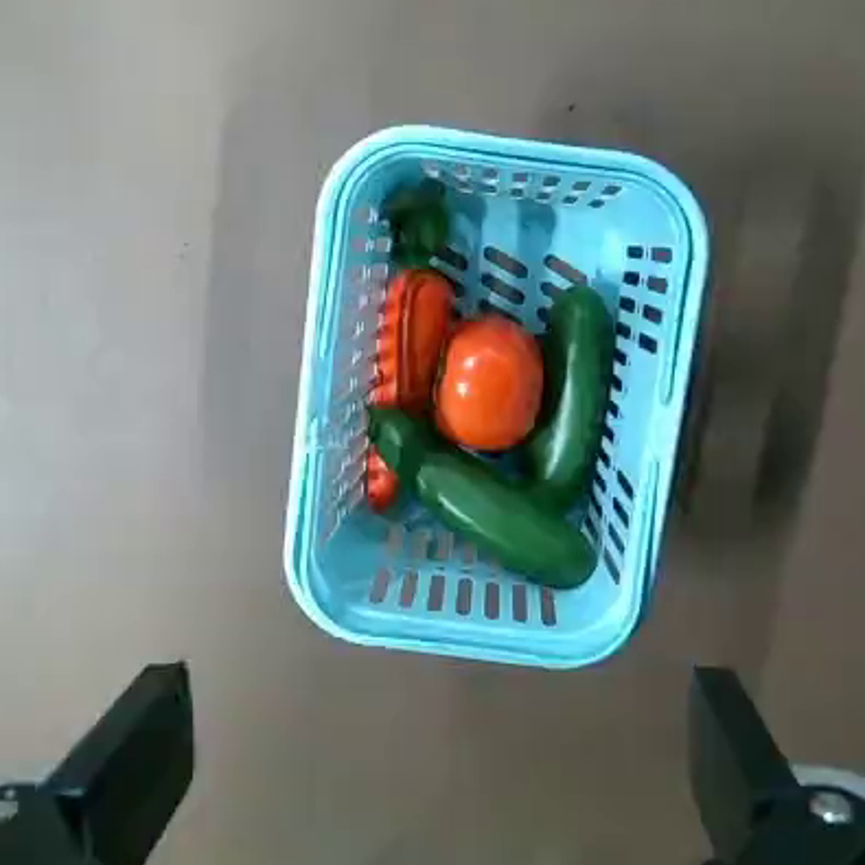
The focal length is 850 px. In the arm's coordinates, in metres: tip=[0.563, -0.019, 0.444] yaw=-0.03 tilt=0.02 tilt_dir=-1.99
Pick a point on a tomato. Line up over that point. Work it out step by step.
Tomato: pixel (491, 386)
Where the gripper would land: (486, 386)
Error right in the image: about 0.003 m
Error up in the image: about 0.000 m
Image right, in the arm's axes = (cos(yaw), sin(yaw)) = (cos(-0.03), sin(-0.03)) = (1.000, -0.030)
Image up, in the arm's axes = (-sin(yaw), cos(yaw)) = (0.030, 1.000)
Move = error right * image right + error up * image up = 0.003 * (1.000, -0.030) + 0.000 * (0.030, 1.000) = (0.003, 0.000) m
New position = tip + move = (0.563, -0.019) + (0.003, 0.000) = (0.566, -0.019) m
Distance to move = sqrt(0.003^2 + 0.000^2) = 0.003 m
Lined up already (within 0.02 m)? 0.003 < 0.02, so yes
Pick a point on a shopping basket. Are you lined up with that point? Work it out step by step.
Shopping basket: pixel (496, 627)
Where the gripper would land: (486, 386)
Error right in the image: about 0.006 m
Error up in the image: about -0.126 m
Image right, in the arm's axes = (cos(yaw), sin(yaw)) = (cos(-0.03), sin(-0.03)) = (1.000, -0.030)
Image up, in the arm's axes = (-sin(yaw), cos(yaw)) = (0.030, 1.000)
Move = error right * image right + error up * image up = 0.006 * (1.000, -0.030) + (-0.126) * (0.030, 1.000) = (0.002, -0.126) m
New position = tip + move = (0.563, -0.019) + (0.002, -0.126) = (0.565, -0.145) m
Distance to move = sqrt(0.002^2 + (-0.126)^2) = 0.126 m
Lined up (within 0.02 m)? 0.126 >= 0.02, so no
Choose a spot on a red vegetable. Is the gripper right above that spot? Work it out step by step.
Red vegetable: pixel (408, 344)
Where the gripper would land: (486, 386)
Error right in the image: about -0.051 m
Error up in the image: about 0.022 m
Image right, in the arm's axes = (cos(yaw), sin(yaw)) = (cos(-0.03), sin(-0.03)) = (1.000, -0.030)
Image up, in the arm's axes = (-sin(yaw), cos(yaw)) = (0.030, 1.000)
Move = error right * image right + error up * image up = -0.051 * (1.000, -0.030) + 0.022 * (0.030, 1.000) = (-0.050, 0.024) m
New position = tip + move = (0.563, -0.019) + (-0.050, 0.024) = (0.513, 0.005) m
Distance to move = sqrt((-0.050)^2 + 0.024^2) = 0.055 m
Lined up (within 0.02 m)? 0.055 >= 0.02, so no
